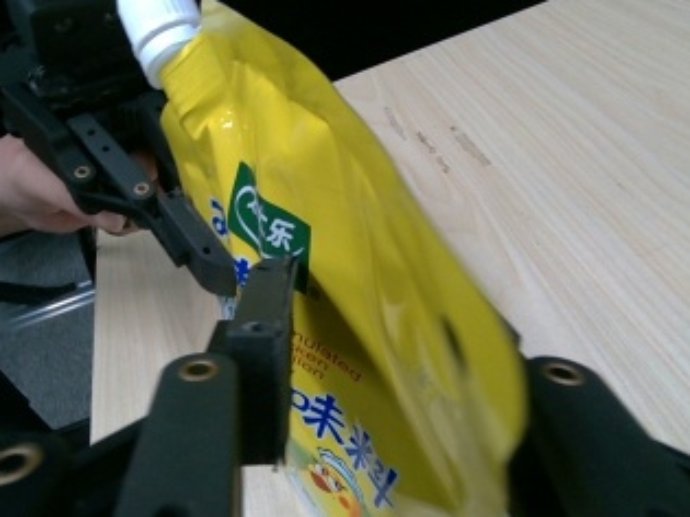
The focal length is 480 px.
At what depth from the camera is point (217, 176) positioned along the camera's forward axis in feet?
0.47

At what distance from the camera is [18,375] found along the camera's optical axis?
112.0cm

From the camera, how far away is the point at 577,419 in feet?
0.21

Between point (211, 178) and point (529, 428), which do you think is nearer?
point (529, 428)

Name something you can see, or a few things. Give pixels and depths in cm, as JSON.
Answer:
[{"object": "pouch", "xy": [364, 257], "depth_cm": 9.5}]

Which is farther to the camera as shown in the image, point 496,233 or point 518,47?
point 518,47

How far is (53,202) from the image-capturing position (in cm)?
24.2

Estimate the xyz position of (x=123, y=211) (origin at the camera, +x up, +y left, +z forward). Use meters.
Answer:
(0.019, 0.087, 0.180)

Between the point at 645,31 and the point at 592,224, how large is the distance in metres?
0.21

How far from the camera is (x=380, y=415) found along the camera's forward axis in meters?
0.10

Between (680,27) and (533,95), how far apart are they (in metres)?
0.12

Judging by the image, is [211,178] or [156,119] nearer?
[211,178]

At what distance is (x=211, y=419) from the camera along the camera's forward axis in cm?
6.1

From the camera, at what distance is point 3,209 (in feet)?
0.89

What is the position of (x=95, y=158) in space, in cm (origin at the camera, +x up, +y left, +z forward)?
(4.0, 10.0, 18.1)

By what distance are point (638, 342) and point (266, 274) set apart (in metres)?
0.21

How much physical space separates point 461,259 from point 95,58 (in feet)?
0.71

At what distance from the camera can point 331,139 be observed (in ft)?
0.34
